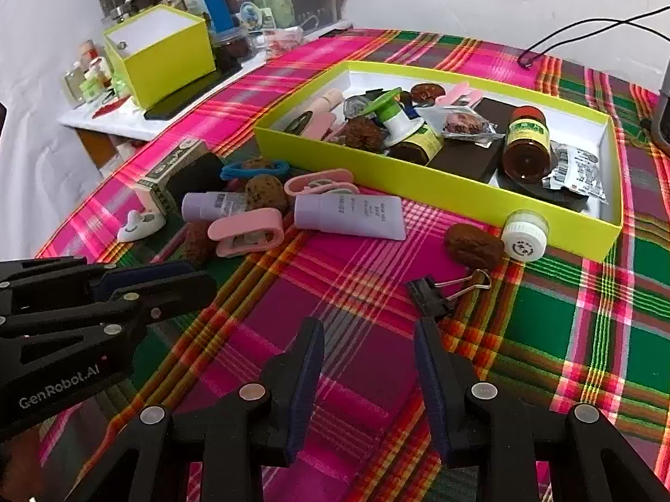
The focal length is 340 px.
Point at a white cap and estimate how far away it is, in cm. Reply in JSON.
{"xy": [524, 235], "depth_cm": 17.6}
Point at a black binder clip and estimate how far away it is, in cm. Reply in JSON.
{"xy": [439, 292], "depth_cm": 17.6}
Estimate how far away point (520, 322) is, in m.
0.166
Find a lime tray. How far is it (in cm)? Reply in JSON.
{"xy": [430, 184], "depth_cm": 21.2}
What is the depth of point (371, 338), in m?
0.171
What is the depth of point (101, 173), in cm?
82.0
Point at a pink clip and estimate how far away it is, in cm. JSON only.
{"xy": [248, 233], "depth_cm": 20.0}
